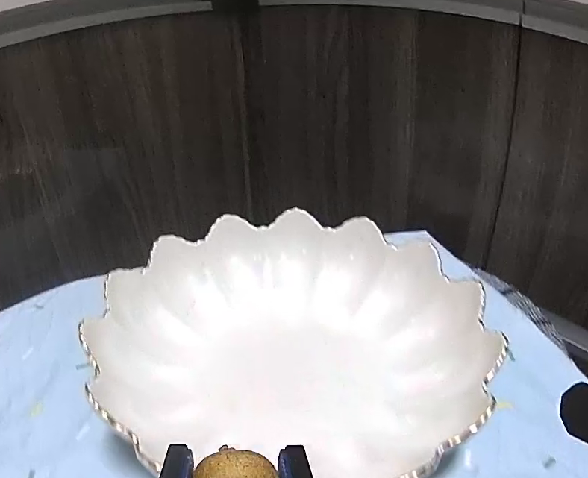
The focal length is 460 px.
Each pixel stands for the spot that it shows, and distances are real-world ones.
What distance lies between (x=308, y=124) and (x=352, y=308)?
12.54 inches

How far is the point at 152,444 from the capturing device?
0.745 ft

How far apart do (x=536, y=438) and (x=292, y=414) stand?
18.3 cm

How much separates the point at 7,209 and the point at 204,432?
0.341 m

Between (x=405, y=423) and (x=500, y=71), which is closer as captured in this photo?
(x=405, y=423)

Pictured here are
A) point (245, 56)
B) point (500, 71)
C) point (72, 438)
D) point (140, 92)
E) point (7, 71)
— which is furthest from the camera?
point (245, 56)

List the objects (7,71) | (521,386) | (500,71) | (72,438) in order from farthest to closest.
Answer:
(500,71), (7,71), (521,386), (72,438)

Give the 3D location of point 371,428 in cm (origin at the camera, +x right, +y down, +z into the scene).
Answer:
(5.5, 12.5, 28.8)

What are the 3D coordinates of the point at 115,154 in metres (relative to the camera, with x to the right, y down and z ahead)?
(-0.215, -0.112, 0.533)

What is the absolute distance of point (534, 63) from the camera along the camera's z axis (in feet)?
1.331

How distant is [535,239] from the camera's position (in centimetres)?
47.6

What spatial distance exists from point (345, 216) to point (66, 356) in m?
0.423

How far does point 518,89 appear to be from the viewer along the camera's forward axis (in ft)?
1.404

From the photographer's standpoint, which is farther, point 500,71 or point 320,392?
point 500,71

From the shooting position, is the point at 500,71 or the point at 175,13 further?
the point at 175,13

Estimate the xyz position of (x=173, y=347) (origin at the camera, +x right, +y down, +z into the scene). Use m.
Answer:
(-0.095, 0.084, 0.346)

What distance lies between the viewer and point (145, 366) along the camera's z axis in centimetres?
31.3

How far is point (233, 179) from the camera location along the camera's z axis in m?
0.716

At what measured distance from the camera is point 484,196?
1.648ft

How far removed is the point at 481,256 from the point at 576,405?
0.427 m

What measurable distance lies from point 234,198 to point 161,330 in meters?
0.404

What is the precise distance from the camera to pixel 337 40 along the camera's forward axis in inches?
21.37

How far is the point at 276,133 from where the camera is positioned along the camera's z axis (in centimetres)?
67.1
